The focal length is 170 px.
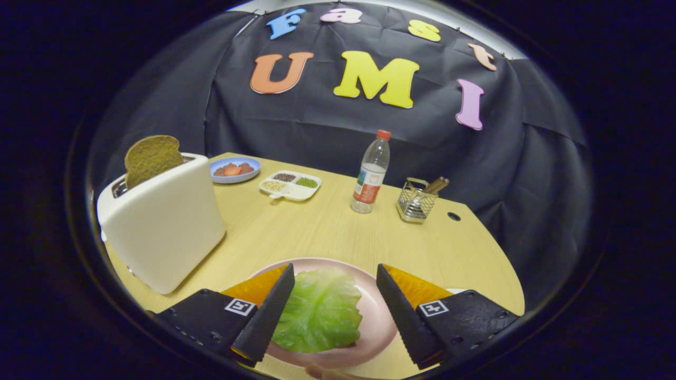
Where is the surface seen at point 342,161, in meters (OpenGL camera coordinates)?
(-0.002, 0.167, -0.766)

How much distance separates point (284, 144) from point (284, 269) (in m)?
0.748

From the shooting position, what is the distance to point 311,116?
691 millimetres

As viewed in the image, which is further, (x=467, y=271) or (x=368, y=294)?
(x=467, y=271)

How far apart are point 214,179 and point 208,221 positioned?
282 millimetres

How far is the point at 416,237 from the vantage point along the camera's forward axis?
0.369 meters

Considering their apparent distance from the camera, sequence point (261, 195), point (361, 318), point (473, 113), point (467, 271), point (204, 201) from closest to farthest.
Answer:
point (361, 318) < point (204, 201) < point (467, 271) < point (261, 195) < point (473, 113)

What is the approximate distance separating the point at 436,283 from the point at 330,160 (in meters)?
0.686

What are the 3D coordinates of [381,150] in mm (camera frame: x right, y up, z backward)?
(87, 112, -369)

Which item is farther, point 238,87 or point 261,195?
point 238,87

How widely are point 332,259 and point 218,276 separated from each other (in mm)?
185

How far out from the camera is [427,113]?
2.032ft

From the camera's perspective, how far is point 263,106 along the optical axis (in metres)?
0.663

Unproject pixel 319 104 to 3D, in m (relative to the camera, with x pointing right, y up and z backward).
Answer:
(-0.104, 0.461, -0.665)

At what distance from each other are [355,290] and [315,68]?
0.929 m

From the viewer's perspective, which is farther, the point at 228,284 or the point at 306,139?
the point at 306,139

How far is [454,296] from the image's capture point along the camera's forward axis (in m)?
0.064

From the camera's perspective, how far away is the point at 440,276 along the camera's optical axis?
24.9 cm

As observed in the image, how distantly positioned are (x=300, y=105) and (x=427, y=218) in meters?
0.741

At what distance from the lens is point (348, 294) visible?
18.3 cm

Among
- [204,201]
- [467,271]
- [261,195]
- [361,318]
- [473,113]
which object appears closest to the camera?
[361,318]

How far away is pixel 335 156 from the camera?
0.760 metres

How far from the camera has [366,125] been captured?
27.17 inches
